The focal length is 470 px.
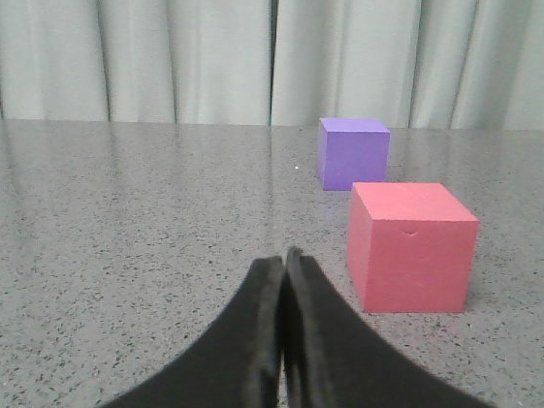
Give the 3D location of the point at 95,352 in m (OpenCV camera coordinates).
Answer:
(-0.090, 0.075, 0.250)

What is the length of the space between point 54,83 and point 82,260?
45.1cm

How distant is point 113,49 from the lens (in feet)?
2.246

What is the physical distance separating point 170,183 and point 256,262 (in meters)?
0.378

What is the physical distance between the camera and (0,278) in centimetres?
31.4

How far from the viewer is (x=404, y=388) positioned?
66mm

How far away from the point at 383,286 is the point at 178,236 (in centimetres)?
16.7

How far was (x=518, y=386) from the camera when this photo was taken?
9.04 inches

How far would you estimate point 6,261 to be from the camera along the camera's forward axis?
33.5cm

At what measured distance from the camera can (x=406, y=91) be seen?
0.696 meters

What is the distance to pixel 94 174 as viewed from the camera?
49.8 centimetres

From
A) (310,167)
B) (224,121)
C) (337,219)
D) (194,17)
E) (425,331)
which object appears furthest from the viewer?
(224,121)

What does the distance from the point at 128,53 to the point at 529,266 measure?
0.585 meters

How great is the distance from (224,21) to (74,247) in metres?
0.431

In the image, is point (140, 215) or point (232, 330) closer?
point (232, 330)

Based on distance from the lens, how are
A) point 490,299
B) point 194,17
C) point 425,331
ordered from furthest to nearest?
point 194,17 → point 490,299 → point 425,331

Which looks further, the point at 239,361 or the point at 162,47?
the point at 162,47

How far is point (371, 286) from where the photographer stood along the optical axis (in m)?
0.276

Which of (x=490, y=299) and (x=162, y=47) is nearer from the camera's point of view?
(x=490, y=299)

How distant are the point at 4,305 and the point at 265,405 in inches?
10.61

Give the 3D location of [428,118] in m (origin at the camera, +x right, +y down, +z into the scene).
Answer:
(0.237, -0.130, 0.713)

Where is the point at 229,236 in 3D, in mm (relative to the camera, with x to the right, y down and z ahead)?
(-33, 25, 371)

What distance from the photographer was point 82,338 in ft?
0.855
